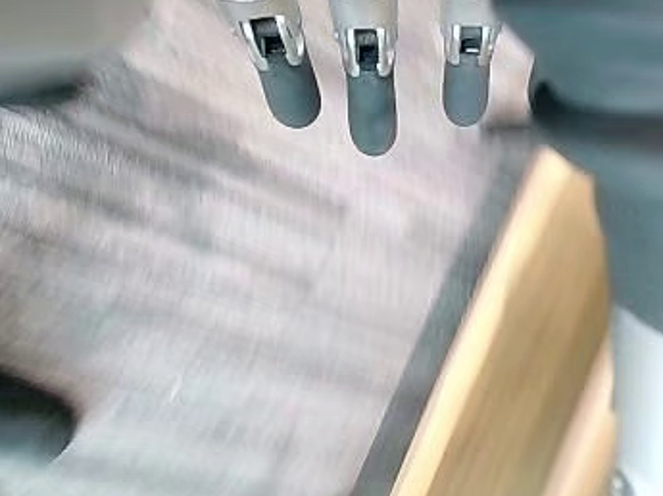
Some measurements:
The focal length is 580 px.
Prompt: For my depth test, please say which of the point at column 444, row 416 and the point at column 477, row 16 is the farther object. Tell me briefly.
Response: Probably the point at column 444, row 416.

Prompt: need distance the point at column 75, row 412 to the point at column 477, row 16
Round it. Tell me briefly.
Response: About 47 centimetres apart.

Prompt: distance the point at column 444, row 416 and the point at column 68, row 177
Round it. Tell me briefly.
Response: About 35 centimetres.

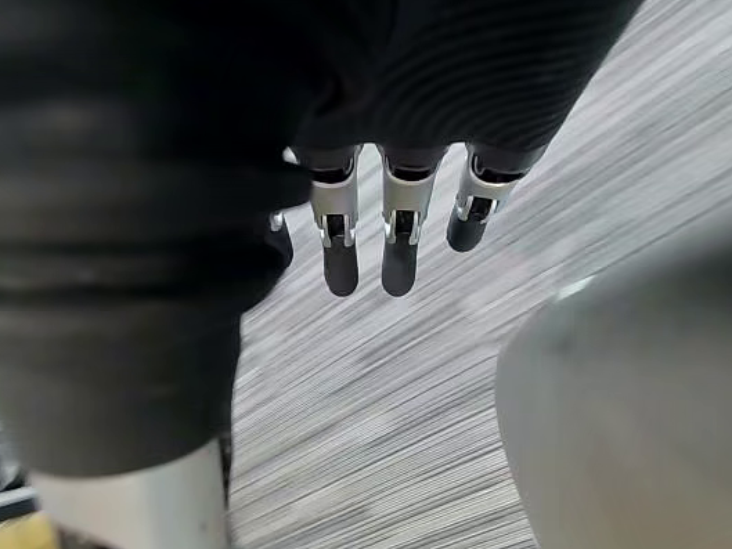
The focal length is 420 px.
Prompt: For my depth test, please say which of the point at column 688, row 173 and the point at column 291, row 284 is the farther object. Tell me briefly.
Response: Probably the point at column 291, row 284.

Prompt: need distance the point at column 689, row 172 to the point at column 291, row 284
Round it. Tell me briefly.
Response: About 52 centimetres apart.

Prompt: distance the point at column 550, row 75 and the point at column 688, row 173
Round it. Tell me briefly.
Response: About 47 centimetres.

